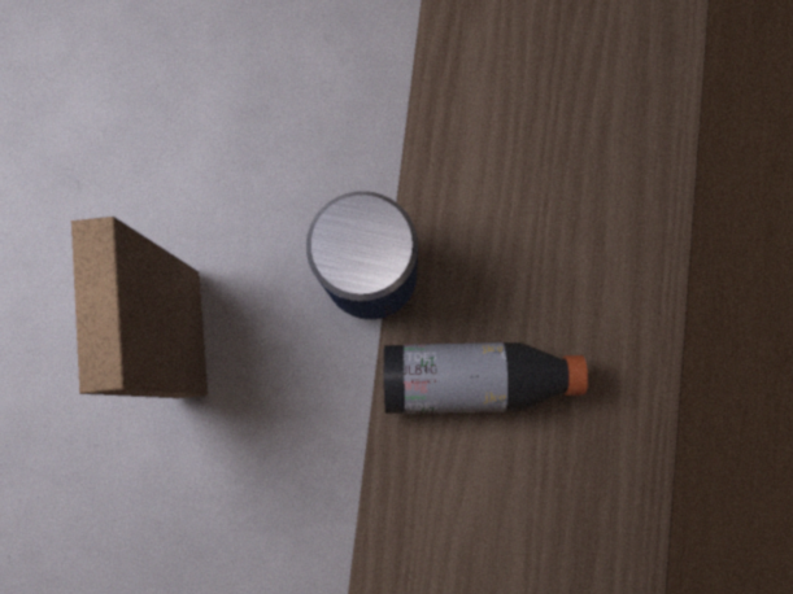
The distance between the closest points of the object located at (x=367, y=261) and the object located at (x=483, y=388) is 0.9 inches.
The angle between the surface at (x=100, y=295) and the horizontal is 0°.
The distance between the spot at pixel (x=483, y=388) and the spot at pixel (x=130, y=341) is 9.5 inches.
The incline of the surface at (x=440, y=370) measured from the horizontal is 11°.
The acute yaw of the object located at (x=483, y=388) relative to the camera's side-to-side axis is 1°.
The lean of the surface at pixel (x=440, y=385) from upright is 75°.
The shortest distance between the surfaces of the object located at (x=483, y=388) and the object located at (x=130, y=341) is 5.5 inches.
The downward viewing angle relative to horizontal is 81°.
